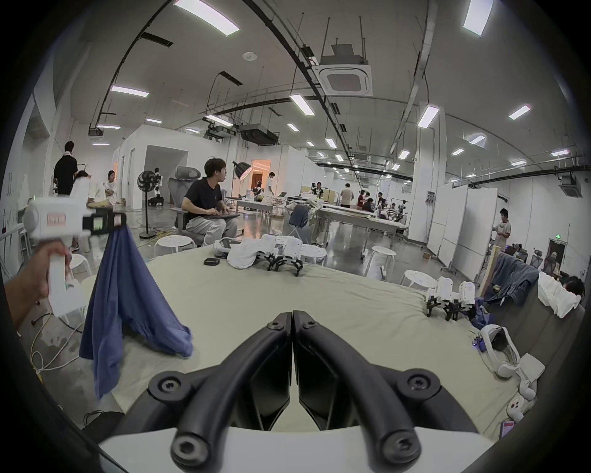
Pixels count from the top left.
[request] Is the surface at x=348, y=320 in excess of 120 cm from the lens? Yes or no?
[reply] No.
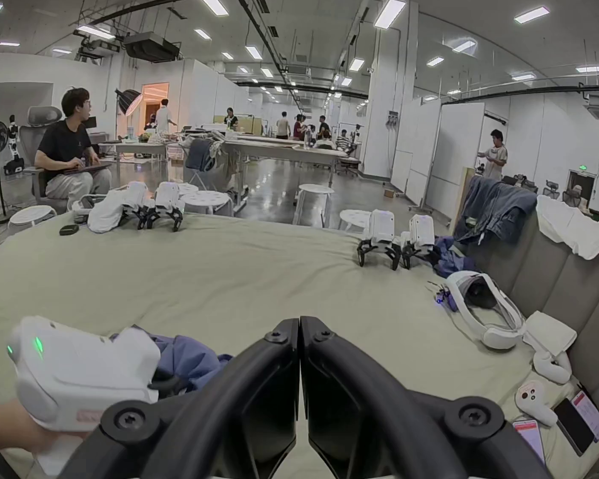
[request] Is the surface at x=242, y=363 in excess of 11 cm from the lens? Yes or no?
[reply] No.
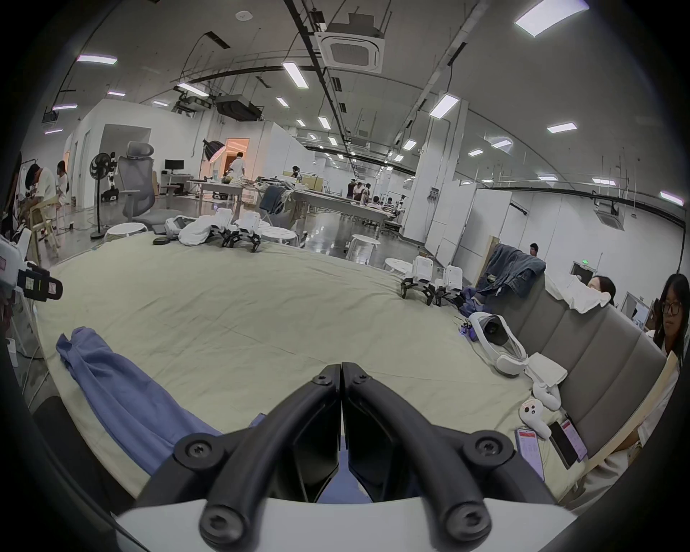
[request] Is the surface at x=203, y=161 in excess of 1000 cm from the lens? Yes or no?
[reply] No.
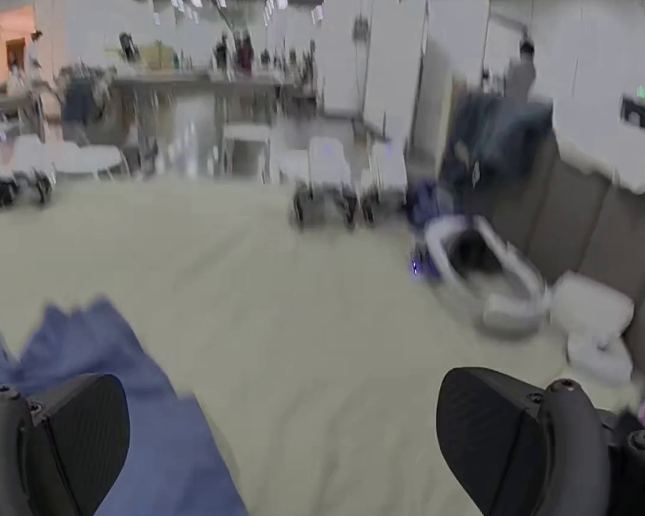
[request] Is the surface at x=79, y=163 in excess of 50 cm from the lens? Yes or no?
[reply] Yes.
